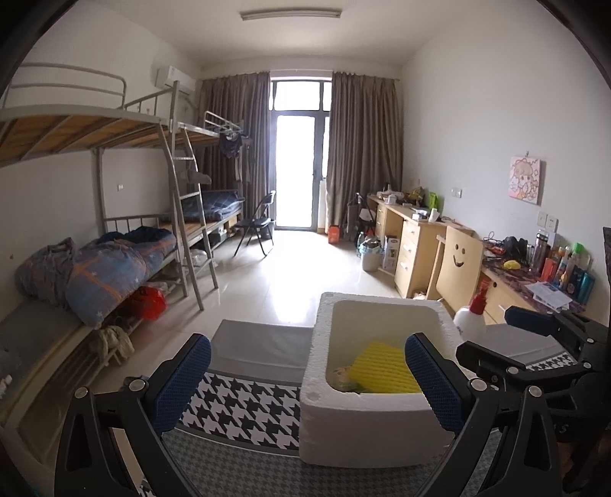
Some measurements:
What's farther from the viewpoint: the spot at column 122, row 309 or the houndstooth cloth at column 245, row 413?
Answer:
The spot at column 122, row 309.
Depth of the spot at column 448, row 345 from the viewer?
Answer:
Roughly 0.22 metres.
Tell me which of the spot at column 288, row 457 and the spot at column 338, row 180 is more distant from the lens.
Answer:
The spot at column 338, row 180.
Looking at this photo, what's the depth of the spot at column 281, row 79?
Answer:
Roughly 2.91 metres.
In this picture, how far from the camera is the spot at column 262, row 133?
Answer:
Roughly 3.14 metres.
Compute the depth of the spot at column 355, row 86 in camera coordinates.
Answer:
Roughly 2.81 metres.
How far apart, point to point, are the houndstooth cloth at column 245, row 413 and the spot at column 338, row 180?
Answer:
Roughly 3.51 metres.
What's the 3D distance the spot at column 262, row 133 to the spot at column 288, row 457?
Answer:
Roughly 3.75 metres.
